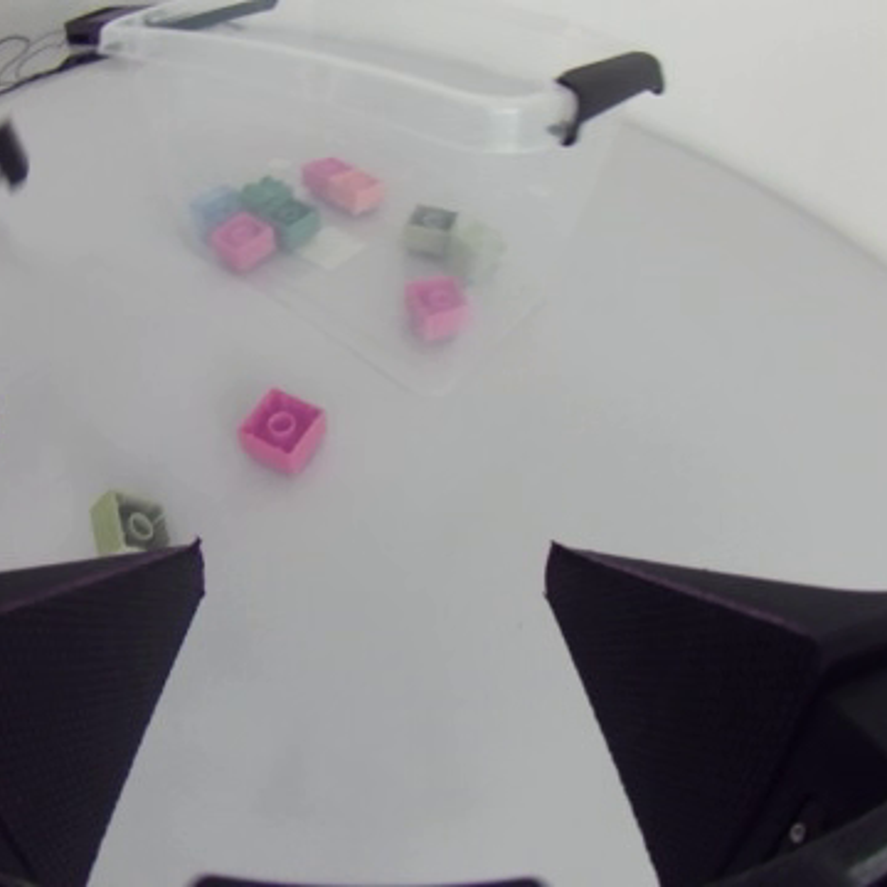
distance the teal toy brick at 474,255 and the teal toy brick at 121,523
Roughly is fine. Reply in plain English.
My estimate is 8 inches.

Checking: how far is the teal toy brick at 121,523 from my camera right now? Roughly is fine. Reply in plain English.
9 inches.

